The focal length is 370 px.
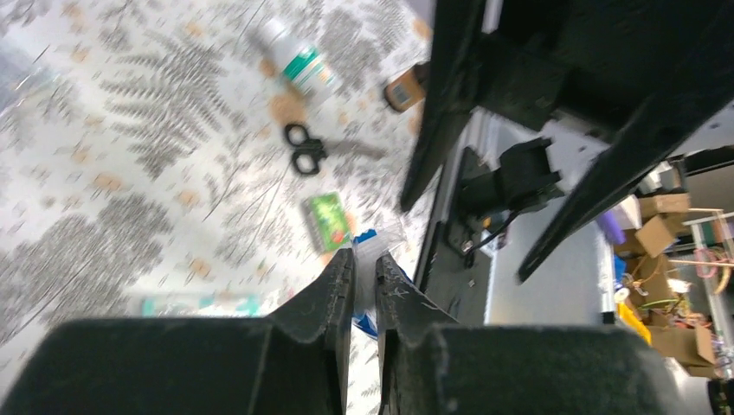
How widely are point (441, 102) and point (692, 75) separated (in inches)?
3.32

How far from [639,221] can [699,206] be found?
10.431 feet

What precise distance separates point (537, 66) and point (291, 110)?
12.21 inches

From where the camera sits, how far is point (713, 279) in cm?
322.8

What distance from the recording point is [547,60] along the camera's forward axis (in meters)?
0.159

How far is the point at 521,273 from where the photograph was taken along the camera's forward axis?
166 mm

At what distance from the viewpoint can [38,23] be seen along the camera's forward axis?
28.9cm

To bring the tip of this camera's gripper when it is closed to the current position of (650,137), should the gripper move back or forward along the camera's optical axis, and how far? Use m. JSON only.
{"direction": "back", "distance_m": 0.021}

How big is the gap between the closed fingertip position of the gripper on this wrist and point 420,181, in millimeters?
55

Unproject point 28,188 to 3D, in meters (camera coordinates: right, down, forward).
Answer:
(-0.237, -0.016, 0.256)

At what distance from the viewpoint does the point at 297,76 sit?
16.04 inches

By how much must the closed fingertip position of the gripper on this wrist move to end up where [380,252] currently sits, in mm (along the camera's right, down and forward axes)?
(7, -3, -6)

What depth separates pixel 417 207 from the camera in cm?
51.4

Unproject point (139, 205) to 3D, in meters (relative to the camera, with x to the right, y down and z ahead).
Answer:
(-0.184, -0.005, 0.297)

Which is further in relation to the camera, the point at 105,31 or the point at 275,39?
the point at 275,39

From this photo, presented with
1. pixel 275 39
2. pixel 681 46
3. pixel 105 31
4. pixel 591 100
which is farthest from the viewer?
pixel 275 39

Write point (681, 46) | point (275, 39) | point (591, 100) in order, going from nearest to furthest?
point (681, 46)
point (591, 100)
point (275, 39)

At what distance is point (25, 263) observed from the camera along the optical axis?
0.244 meters

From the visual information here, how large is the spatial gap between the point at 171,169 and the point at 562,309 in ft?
2.236

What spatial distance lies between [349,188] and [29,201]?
285mm

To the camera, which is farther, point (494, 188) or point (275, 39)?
point (494, 188)

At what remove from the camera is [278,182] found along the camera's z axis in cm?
38.4

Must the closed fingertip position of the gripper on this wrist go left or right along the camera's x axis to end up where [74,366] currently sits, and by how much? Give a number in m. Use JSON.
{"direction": "left", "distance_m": 0.023}

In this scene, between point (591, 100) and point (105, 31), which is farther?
point (105, 31)

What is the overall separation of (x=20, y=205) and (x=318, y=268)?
0.239 metres

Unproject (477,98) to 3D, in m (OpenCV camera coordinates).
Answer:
(0.057, -0.060, 0.196)

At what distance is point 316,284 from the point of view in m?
0.105
